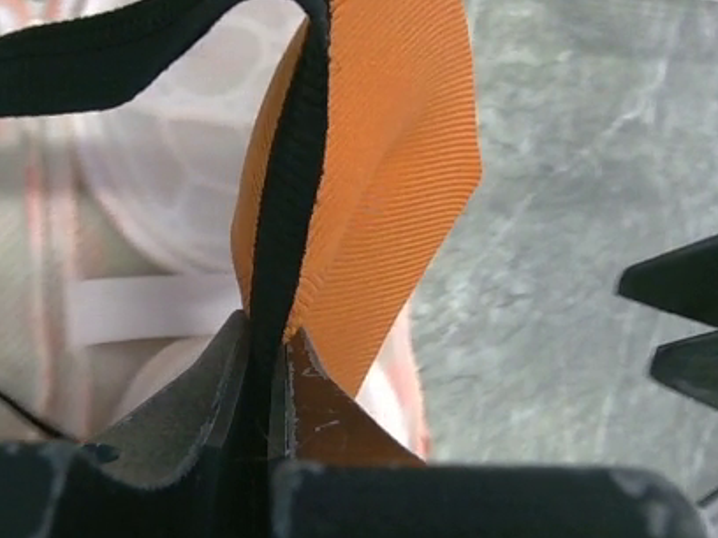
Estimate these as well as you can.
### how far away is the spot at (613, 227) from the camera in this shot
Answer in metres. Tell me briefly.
In this image, the depth of the spot at (613, 227) is roughly 0.505 m.

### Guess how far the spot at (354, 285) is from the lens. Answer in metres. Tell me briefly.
The spot at (354, 285) sits 0.172 m from the camera.

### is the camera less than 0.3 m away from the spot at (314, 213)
yes

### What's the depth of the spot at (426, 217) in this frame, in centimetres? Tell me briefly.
Measured from the camera, the spot at (426, 217) is 18.9 cm away.

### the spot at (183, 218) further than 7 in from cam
yes

